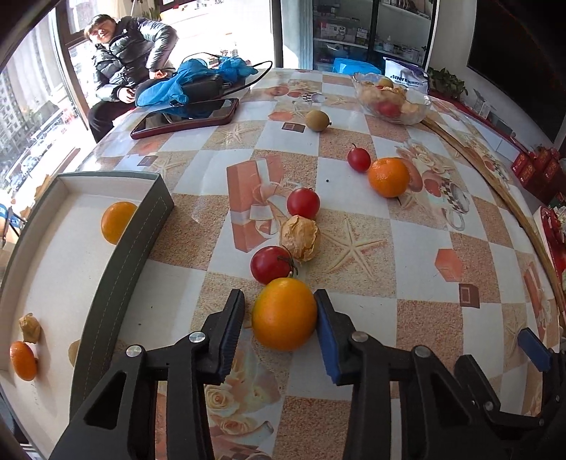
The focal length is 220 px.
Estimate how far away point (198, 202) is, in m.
0.169
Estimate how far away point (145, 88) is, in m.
0.727
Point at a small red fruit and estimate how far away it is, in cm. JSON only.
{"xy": [358, 157], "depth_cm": 17.3}
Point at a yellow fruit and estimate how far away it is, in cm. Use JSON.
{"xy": [317, 120], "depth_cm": 20.6}
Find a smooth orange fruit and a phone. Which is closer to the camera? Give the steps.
Smooth orange fruit: pixel (283, 313), depth ≈ 9.6 cm
Phone: pixel (215, 112), depth ≈ 24.5 cm
Depths: 9.6 < 24.5
Answer: smooth orange fruit
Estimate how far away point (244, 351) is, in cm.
11.0
